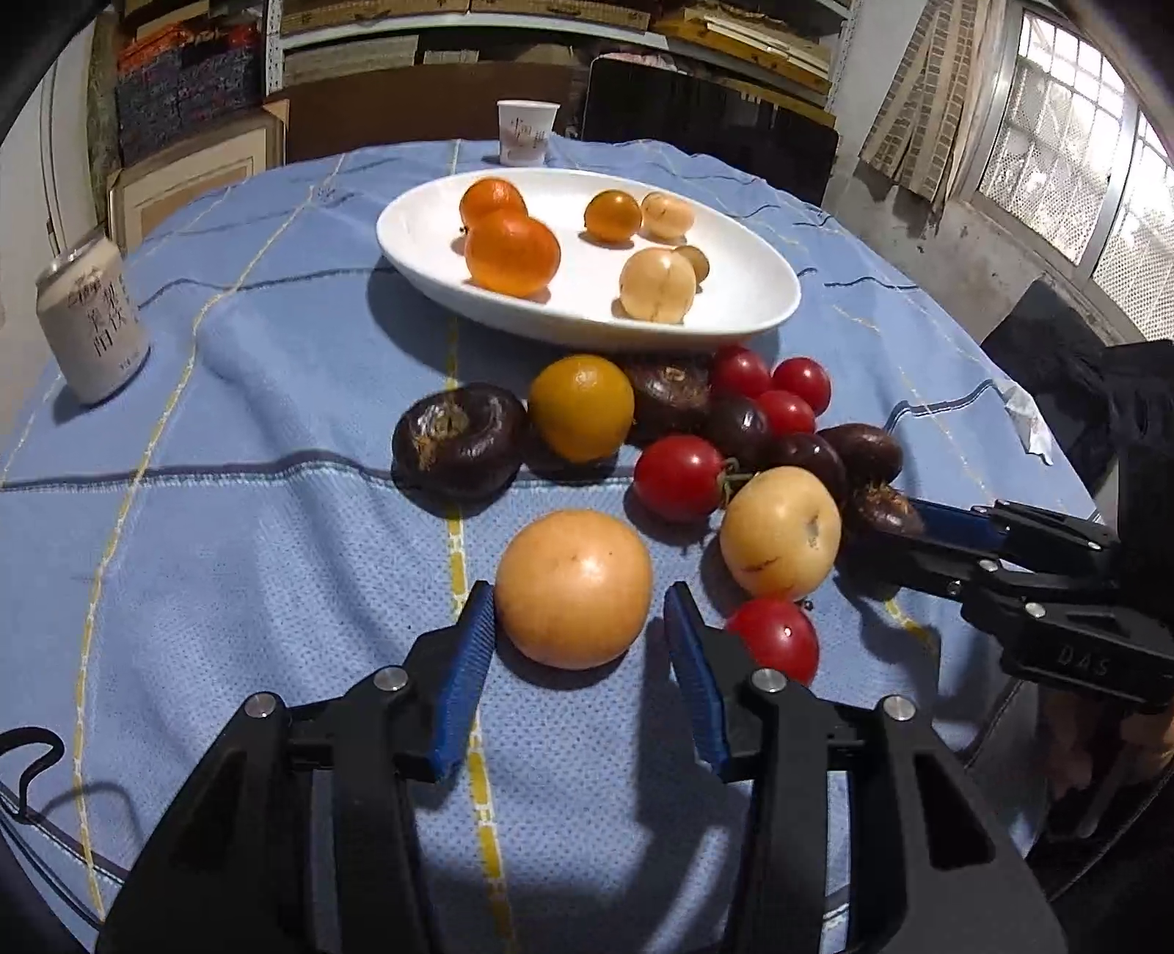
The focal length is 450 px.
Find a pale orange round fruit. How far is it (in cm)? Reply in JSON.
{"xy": [574, 588], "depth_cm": 10.3}
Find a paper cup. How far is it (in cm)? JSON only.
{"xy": [527, 133], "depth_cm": 39.5}
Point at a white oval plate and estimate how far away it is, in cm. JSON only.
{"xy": [741, 300], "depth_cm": 25.0}
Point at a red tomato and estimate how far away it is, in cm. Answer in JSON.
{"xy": [774, 636], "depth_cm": 10.4}
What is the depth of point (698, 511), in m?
0.14
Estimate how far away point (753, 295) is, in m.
0.25
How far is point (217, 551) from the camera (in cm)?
11.6
